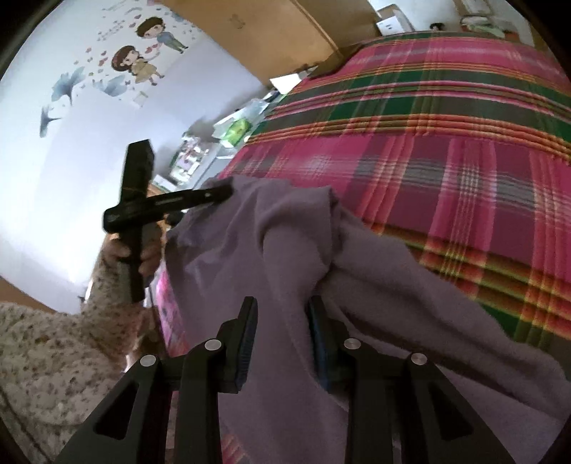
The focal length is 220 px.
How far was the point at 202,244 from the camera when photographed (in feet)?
0.972

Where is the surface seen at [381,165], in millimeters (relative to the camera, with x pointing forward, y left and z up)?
(174, -88, 72)

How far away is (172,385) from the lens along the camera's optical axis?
6.4 centimetres

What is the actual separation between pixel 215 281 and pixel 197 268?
0.048m

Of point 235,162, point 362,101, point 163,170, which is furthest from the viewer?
point 163,170

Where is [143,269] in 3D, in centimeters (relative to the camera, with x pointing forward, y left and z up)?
(25.5, 19.1, -3.3)

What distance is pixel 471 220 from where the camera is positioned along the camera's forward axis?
10.5cm

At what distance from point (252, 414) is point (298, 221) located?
15.6 centimetres

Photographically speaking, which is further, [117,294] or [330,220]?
[117,294]

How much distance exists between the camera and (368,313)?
12.5 cm

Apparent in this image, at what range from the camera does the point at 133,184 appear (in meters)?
0.220

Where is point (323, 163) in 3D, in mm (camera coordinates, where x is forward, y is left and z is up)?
(227, -43, 90)

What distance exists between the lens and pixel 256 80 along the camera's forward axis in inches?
52.32

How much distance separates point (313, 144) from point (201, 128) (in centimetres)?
142.0

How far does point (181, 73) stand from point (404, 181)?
1.646 metres

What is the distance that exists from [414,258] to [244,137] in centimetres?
87.5

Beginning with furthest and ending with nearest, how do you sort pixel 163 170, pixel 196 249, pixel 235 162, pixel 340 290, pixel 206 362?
1. pixel 163 170
2. pixel 235 162
3. pixel 196 249
4. pixel 340 290
5. pixel 206 362

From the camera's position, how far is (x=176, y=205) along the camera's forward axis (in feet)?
0.815

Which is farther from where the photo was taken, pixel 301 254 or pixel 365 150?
pixel 365 150

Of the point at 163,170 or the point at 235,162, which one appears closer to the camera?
the point at 235,162

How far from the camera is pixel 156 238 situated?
269 mm

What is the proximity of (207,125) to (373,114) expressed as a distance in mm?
1478

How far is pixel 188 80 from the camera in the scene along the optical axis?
3.589ft
